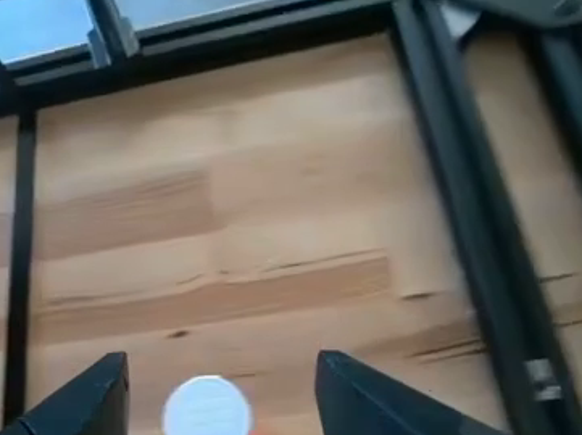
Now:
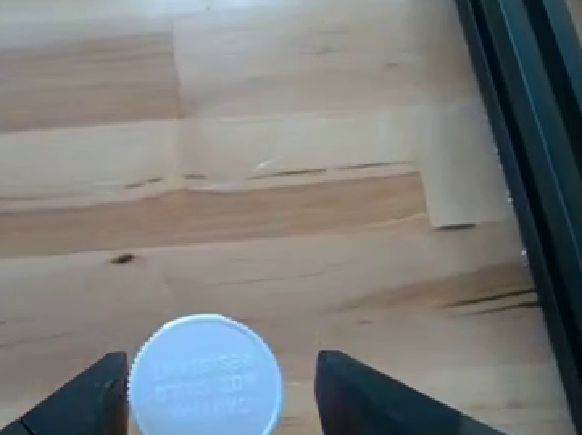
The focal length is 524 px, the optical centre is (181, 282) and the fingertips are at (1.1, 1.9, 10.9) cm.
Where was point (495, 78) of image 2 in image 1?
[441, 180]
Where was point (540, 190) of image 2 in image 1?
[473, 265]
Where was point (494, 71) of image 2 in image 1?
[439, 175]
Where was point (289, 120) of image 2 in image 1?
[289, 225]
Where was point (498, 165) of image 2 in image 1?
[450, 247]
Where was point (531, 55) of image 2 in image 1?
[456, 161]
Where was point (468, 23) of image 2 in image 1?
[424, 140]
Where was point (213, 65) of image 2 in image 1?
[234, 190]
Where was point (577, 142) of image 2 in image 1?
[495, 228]
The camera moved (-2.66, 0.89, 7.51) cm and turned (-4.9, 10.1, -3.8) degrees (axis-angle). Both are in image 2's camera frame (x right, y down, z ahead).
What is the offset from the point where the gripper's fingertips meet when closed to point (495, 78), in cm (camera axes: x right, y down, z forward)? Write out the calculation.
Match in image 1: (441, 180)
Lens distortion: small
Without the rotation = (441, 180) rotated by (4.9, -10.1, 3.8) degrees = (345, 155)
Parallax in x = 345 - 495 = -150 px
Pixels from centre = 345 - 181 = 164 px
Depth = (focal length * move right - pixels from centre * move ahead) / parallax = (524 * (-2.66) - 164 * 7.51) / (-150) = (-1393.84 - 1231.64) / (-150) = -2625.48 / (-150) = 17.5 cm
Right of the camera = (x - centre x) * depth / focal length = (495 - 181) * 17.5 / 524 = 10.5 cm
Down from the camera = (y - centre y) * depth / focal length = (78 - 282) * 17.5 / 524 = -6.8 cm
From the fingertips = (right, down, depth) - fingertips = (10.5, -6.8, 17.5) - (1.1, 1.9, 10.9) = (9.4, -8.7, 6.6) cm
If I closed now, would that point be between the fingertips? no
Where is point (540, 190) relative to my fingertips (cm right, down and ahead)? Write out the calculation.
Match in image 1: (473, 265)
Lens distortion: small
Without the rotation = (473, 265) rotated by (4.9, -10.1, 3.8) degrees = (365, 238)
Parallax in x = 365 - 540 = -175 px
Pixels from centre = 365 - 181 = 184 px
Depth = (focal length * move right - pixels from centre * move ahead) / parallax = (524 * (-2.66) - 184 * 7.51) / (-175) = (-1393.84 - 1381.84) / (-175) = -2775.68 / (-175) = 15.9 cm
Right of the camera ≈ 11.1 cm
Down from the camera ≈ -2.8 cm
From the fingertips = (right, down, depth) - fingertips = (11.1, -2.8, 15.9) - (1.1, 1.9, 10.9) = (10.0, -4.7, 5.0) cm
If I closed now, would that point be between the fingertips? no
